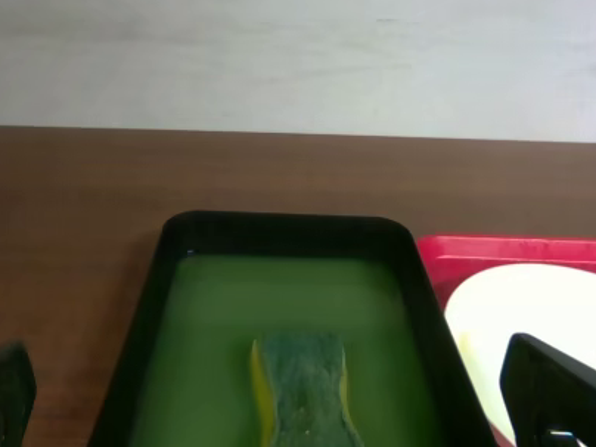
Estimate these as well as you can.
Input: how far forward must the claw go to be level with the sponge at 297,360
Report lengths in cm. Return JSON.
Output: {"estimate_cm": 13.1}
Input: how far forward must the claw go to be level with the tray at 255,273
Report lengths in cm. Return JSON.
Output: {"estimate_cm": 23.6}
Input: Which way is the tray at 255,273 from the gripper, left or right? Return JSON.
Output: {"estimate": "left"}
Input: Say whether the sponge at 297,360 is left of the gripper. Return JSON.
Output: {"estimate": false}
